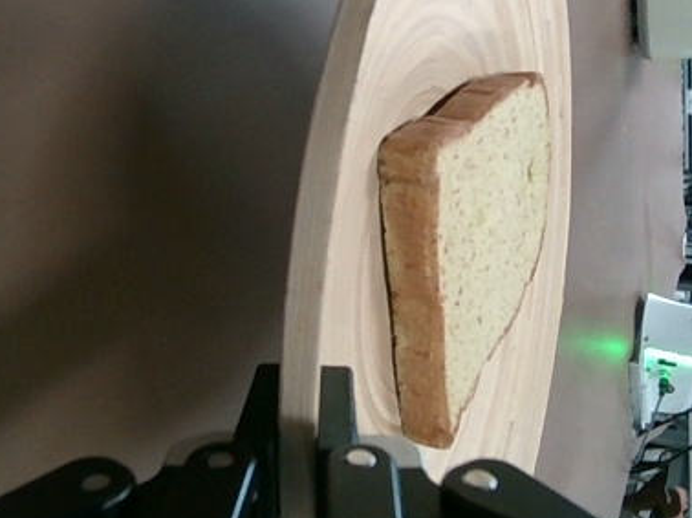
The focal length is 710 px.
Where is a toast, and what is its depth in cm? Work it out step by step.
Position in the image: (480, 215)
Edges: (464, 83), (464, 414)
Size in pixels = 414 - 83 = 331 px
True size ≈ 12.5 cm
Distance = focal length * true size / size in pixels = 710 * 12.5 / 331 = 26.8 cm
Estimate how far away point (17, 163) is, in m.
0.200
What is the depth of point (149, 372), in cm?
24.4
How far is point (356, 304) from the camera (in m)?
0.217
